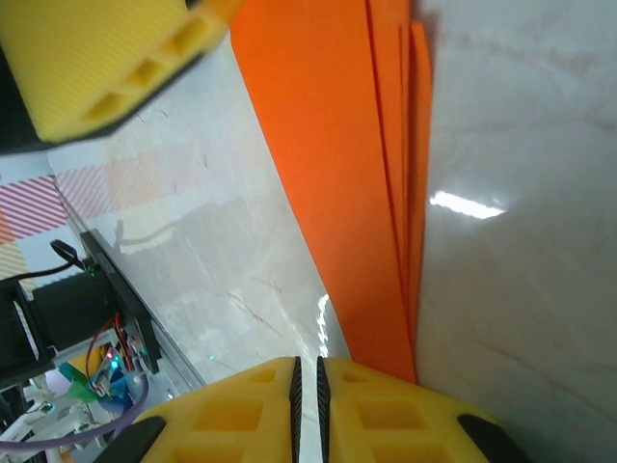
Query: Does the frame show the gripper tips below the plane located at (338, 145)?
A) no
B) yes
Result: B)
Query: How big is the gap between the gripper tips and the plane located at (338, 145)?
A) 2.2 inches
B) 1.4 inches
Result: A)
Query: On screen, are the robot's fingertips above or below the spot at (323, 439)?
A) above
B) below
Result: A)
